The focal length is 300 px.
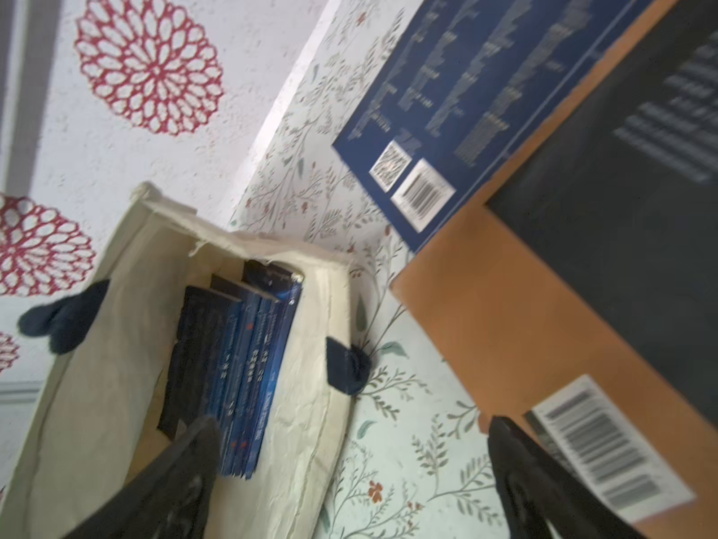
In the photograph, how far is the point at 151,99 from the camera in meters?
0.438

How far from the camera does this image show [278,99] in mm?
501

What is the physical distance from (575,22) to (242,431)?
38.8cm

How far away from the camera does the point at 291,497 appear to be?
0.268 metres

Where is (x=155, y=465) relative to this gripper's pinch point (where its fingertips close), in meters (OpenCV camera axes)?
(-0.048, -0.005, -0.024)

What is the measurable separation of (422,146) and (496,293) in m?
0.092

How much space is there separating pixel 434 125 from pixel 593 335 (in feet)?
0.418

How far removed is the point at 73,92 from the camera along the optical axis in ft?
1.308

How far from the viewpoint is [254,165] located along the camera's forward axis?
52.5 cm

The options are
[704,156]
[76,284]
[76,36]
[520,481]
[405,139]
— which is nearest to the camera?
[520,481]

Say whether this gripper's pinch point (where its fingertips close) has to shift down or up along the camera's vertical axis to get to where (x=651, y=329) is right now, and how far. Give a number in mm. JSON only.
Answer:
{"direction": "up", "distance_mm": 29}

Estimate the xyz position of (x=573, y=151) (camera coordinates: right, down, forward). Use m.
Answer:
(0.094, -0.048, 0.133)

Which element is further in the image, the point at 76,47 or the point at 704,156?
the point at 76,47

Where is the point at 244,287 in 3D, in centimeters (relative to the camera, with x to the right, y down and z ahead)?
(-13.7, 1.9, 35.8)

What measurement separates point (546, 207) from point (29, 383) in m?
1.034

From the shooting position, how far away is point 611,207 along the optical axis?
0.401 feet

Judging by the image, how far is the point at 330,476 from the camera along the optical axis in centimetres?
24.2

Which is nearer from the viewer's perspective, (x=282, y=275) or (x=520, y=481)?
(x=520, y=481)

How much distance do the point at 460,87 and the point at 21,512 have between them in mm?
357

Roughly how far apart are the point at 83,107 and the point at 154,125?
0.083 m

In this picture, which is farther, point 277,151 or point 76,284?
point 76,284

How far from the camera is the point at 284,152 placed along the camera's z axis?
451 mm

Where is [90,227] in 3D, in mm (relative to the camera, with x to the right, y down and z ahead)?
(-471, -69, 521)

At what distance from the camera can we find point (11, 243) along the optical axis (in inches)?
19.15

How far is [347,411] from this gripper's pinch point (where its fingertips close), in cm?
16.6

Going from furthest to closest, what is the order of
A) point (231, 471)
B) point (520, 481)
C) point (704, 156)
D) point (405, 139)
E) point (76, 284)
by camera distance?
point (76, 284) → point (231, 471) → point (405, 139) → point (704, 156) → point (520, 481)

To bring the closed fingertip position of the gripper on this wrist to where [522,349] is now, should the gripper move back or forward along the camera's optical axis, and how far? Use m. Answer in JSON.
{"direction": "forward", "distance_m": 0.041}
